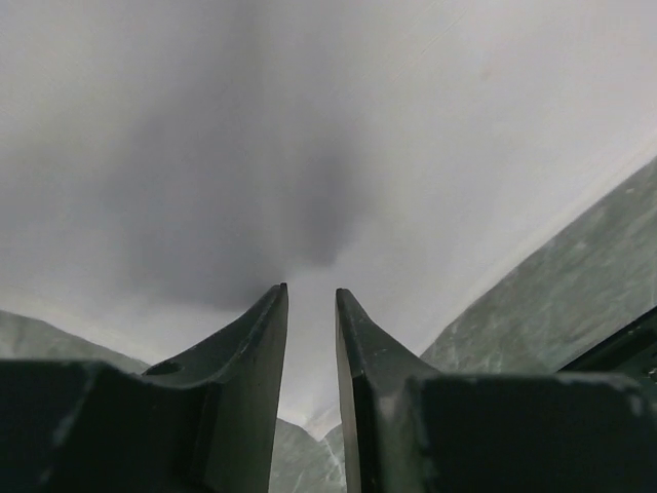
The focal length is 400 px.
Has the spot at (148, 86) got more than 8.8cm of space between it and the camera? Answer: Yes.
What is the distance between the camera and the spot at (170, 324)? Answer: 16.2cm.
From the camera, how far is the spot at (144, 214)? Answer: 13.5cm.
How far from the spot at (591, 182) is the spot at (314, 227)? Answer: 13.4cm.
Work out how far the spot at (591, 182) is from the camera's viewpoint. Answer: 18.6cm.
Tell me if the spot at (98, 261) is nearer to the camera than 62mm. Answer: No.
